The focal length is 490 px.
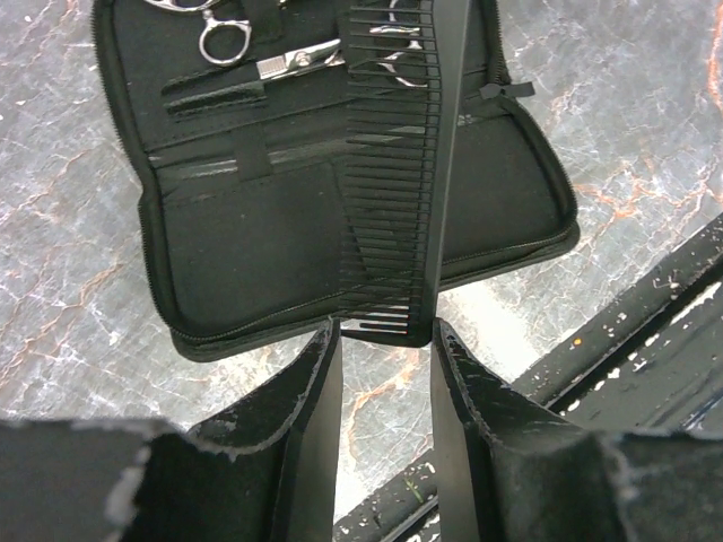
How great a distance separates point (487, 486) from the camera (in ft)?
0.18

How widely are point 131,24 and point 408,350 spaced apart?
23.4 cm

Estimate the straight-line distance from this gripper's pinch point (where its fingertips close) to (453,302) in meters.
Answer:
0.15

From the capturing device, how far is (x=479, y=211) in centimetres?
27.1

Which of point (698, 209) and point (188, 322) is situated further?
point (698, 209)

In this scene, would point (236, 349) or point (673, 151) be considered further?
point (673, 151)

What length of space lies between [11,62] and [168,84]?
0.08 meters

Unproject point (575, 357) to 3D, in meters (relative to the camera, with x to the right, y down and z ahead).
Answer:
(0.134, 0.054, 0.296)

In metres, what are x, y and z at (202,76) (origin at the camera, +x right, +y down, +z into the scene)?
(-0.085, -0.105, 0.271)

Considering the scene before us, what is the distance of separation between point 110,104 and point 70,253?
83 millimetres

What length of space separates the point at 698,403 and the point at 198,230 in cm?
32.3

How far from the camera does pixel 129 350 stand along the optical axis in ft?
0.91

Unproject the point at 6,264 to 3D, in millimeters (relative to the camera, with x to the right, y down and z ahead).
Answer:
(-189, -3, 272)

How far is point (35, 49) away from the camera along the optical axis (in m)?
0.27

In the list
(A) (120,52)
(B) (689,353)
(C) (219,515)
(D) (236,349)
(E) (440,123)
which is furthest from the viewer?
(B) (689,353)

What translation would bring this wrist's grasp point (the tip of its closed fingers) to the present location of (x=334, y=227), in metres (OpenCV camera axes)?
(-0.022, -0.042, 0.112)

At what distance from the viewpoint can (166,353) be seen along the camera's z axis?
278mm

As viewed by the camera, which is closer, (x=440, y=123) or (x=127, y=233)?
(x=440, y=123)

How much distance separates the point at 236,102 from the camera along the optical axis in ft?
0.89

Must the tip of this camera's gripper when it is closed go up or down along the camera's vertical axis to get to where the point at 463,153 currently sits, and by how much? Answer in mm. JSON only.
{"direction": "up", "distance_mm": 87}

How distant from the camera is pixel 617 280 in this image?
11.71 inches

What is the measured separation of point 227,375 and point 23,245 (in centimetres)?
12.8

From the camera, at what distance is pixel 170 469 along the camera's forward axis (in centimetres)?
3.7

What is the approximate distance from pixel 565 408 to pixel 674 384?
0.249ft

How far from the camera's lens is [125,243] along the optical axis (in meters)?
0.28

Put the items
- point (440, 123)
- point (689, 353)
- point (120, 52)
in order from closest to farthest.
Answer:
point (440, 123) < point (120, 52) < point (689, 353)

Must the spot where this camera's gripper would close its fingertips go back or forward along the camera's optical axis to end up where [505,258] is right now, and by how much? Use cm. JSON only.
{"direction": "forward", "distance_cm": 10.1}
